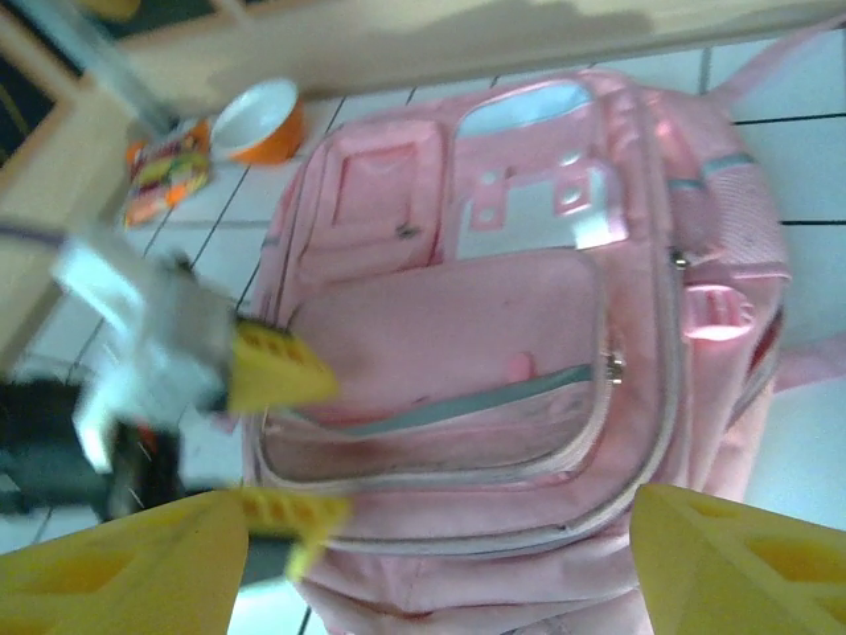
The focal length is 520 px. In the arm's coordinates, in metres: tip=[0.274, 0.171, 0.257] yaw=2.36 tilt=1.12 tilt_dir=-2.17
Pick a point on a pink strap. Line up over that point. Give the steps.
Pink strap: at (817, 363)
Going straight down, the gripper lands at: (584, 620)
Error right in the picture ≈ 0.151 m
Error up in the picture ≈ 0.129 m
Picture right, in the arm's axes = (cos(yaw), sin(yaw)) = (cos(2.36), sin(2.36)) = (-0.710, 0.704)
Picture up, in the arm's axes = (-sin(yaw), cos(yaw)) = (-0.704, -0.710)
Move = error right × picture right + error up × picture up = 0.151 × (-0.710, 0.704) + 0.129 × (-0.704, -0.710) = (-0.198, 0.015) m
Target = tip + move = (0.274, 0.171) + (-0.198, 0.015) = (0.076, 0.186) m
Distance to move = √((-0.198)² + 0.015²) = 0.199 m
Lined up before moving (within 0.02 m)? 0.199 ≥ 0.02, so no
